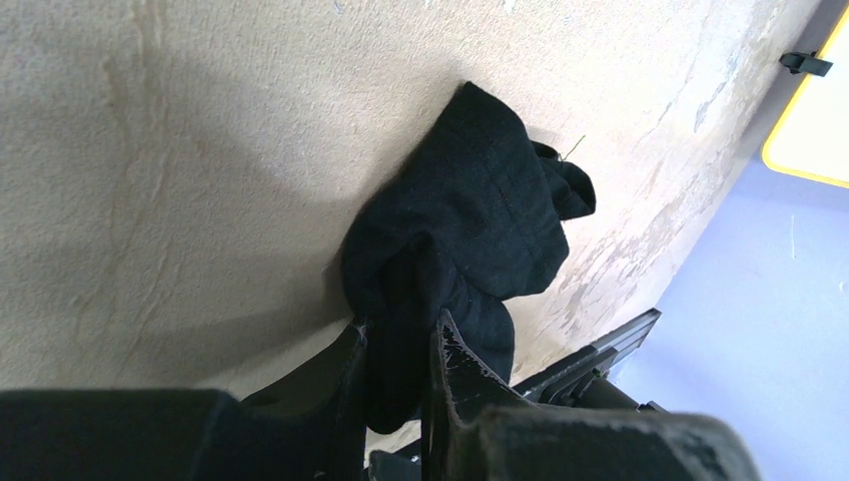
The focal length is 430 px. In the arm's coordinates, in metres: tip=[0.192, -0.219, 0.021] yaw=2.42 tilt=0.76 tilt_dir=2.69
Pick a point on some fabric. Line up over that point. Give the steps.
Fabric: pixel (455, 241)
Going straight down, the gripper lands at: (376, 290)
Error right in the image ~ 0.022 m
Error up in the image ~ 0.022 m
Image right, in the arm's axes = (cos(yaw), sin(yaw)) = (cos(2.42), sin(2.42)) = (-0.751, 0.661)
Image up, in the arm's axes = (-sin(yaw), cos(yaw)) = (-0.661, -0.751)
Move = error right * image right + error up * image up = 0.022 * (-0.751, 0.661) + 0.022 * (-0.661, -0.751) = (-0.031, -0.002) m
Goal = tip + move = (0.192, -0.219) + (-0.031, -0.002) = (0.161, -0.221) m
Length of the move = sqrt((-0.031)**2 + (-0.002)**2) = 0.031 m
Already lined up (within 0.02 m)? 0.031 >= 0.02, so no
